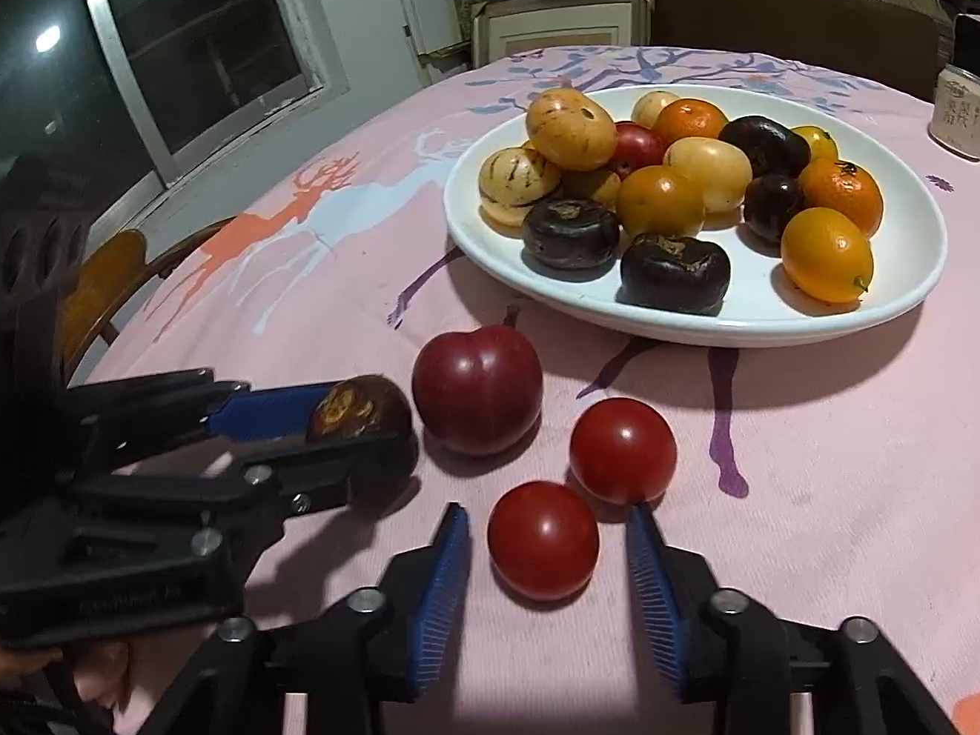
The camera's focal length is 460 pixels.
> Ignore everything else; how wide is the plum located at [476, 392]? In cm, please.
4.0 cm
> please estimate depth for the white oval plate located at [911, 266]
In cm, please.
14.1 cm
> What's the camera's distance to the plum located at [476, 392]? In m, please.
0.127 m
